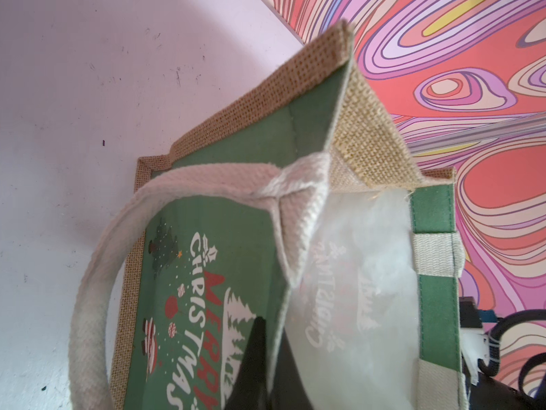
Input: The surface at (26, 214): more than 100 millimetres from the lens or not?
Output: yes
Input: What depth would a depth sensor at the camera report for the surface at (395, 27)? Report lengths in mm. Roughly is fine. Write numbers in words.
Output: four hundred eighty-eight millimetres
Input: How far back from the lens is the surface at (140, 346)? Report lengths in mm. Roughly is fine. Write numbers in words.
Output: one hundred eighty-three millimetres
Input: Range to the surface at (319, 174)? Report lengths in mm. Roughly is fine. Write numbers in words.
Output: sixty-seven millimetres
